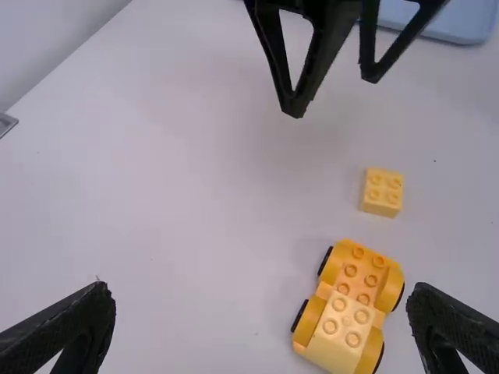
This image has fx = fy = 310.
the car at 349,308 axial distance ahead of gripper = 0.079 meters
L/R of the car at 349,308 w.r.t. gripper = right
